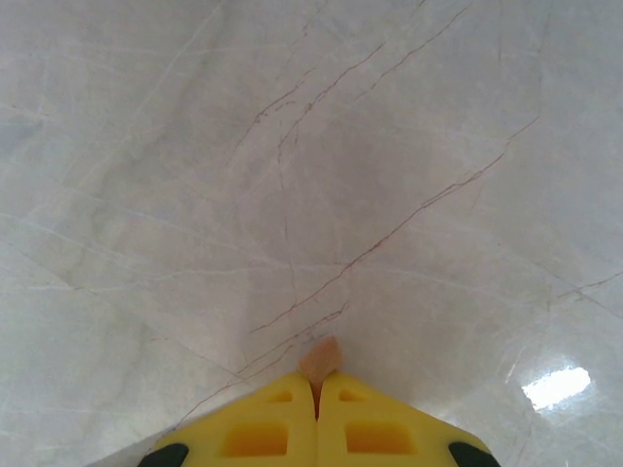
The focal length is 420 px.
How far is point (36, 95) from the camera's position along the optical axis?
90 mm

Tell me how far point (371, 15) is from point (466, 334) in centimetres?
6.8

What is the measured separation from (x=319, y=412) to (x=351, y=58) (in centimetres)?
6.7

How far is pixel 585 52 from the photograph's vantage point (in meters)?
0.079

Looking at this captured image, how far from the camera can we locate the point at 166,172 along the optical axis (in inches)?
3.56

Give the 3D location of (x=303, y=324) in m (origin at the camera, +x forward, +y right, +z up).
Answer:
(0.093, -0.002, -0.020)

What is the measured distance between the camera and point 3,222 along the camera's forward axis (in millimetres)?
96

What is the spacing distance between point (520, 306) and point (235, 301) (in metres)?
0.062

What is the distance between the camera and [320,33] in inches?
3.25

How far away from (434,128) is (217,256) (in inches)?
2.10

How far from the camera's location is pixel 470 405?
9.2cm

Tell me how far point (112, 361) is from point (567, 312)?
10.4cm

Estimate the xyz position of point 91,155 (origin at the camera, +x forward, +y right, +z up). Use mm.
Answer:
(91, -49, 17)

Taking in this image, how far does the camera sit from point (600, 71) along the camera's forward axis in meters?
0.079

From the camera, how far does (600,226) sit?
0.274 ft

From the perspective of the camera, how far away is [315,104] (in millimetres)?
85

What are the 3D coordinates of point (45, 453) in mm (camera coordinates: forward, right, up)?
(106, -69, -57)
